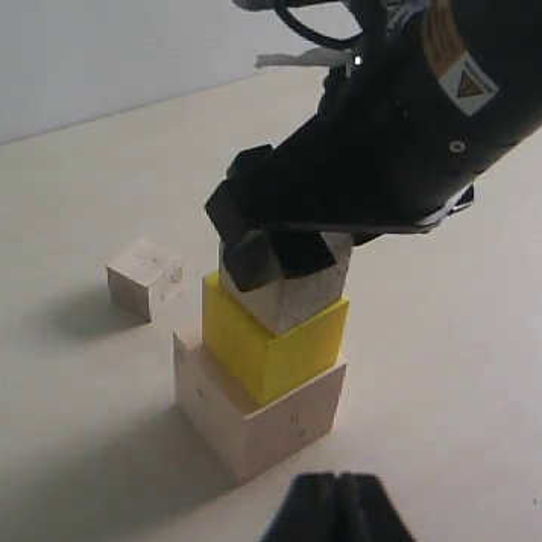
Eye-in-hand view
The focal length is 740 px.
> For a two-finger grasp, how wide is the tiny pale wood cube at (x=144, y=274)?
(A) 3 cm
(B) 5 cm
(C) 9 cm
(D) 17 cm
B
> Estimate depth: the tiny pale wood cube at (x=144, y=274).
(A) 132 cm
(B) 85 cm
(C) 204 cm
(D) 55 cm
D
